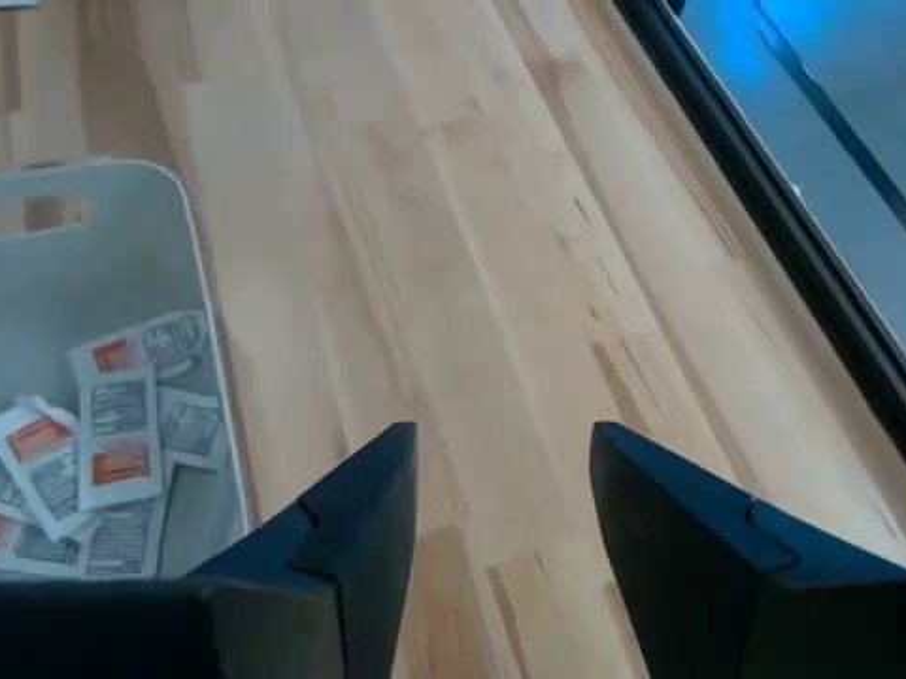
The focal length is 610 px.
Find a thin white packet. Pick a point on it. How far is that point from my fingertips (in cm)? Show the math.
Where the fingertips would meet: pixel (515, 442), depth ≈ 10.9 cm
Thin white packet: pixel (117, 395), depth ≈ 27.3 cm
Forward = object depth − fingertip depth = 27.3 − 10.9 = 16.4 cm
Right of the fingertips ≈ -16.2 cm
Down from the fingertips ≈ 0.7 cm
Total distance = √(forward² + right² + down²) = √(16.4² + (-16.2)² + 0.7²) = 23.1 cm
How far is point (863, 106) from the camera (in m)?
1.827
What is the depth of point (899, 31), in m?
2.025
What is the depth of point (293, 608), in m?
0.047
